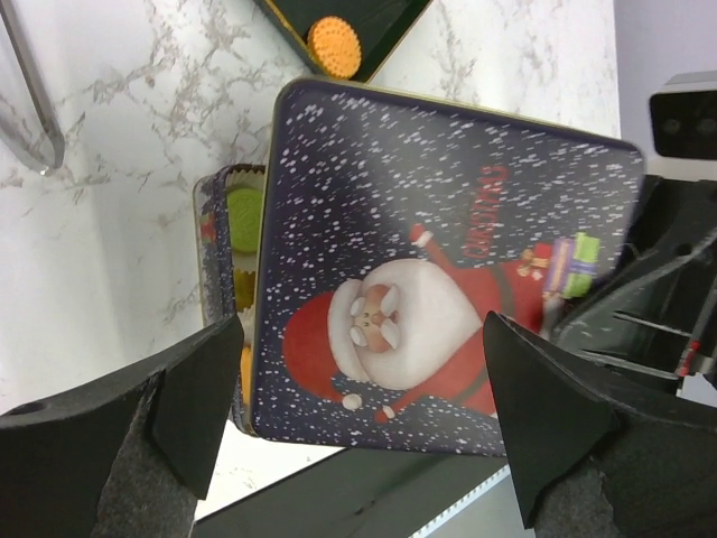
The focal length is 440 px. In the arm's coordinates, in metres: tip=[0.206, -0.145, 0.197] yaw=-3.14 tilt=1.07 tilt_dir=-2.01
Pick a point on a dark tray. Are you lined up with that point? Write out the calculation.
Dark tray: at (382, 22)
Going straight down, the gripper lands at: (286, 317)
Gap right in the picture ≈ 0.157 m
Gap up in the picture ≈ 0.250 m
Picture right, in the arm's axes = (cos(yaw), sin(yaw)) = (cos(-3.14), sin(-3.14)) = (-1.000, -0.002)
Picture up, in the arm's axes = (-sin(yaw), cos(yaw)) = (0.002, -1.000)
Move = gap right · picture right + gap up · picture up = 0.157 · (-1.000, -0.002) + 0.250 · (0.002, -1.000) = (-0.157, -0.250) m
Target = tip + move = (0.206, -0.145) + (-0.157, -0.250) = (0.049, -0.395) m
Length of the move = √((-0.157)² + (-0.250)²) = 0.295 m
Lined up (within 0.02 m)? 0.295 ≥ 0.02, so no
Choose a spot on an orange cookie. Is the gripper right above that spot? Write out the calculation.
Orange cookie: at (334, 45)
Going straight down, the gripper lands at: (286, 317)
Gap right in the picture ≈ 0.098 m
Gap up in the picture ≈ 0.204 m
Picture right, in the arm's axes = (cos(yaw), sin(yaw)) = (cos(-3.14), sin(-3.14)) = (-1.000, -0.002)
Picture up, in the arm's axes = (-sin(yaw), cos(yaw)) = (0.002, -1.000)
Move = gap right · picture right + gap up · picture up = 0.098 · (-1.000, -0.002) + 0.204 · (0.002, -1.000) = (-0.098, -0.204) m
Target = tip + move = (0.206, -0.145) + (-0.098, -0.204) = (0.108, -0.349) m
Length of the move = √((-0.098)² + (-0.204)²) = 0.226 m
Lined up (within 0.02 m)? 0.226 ≥ 0.02, so no
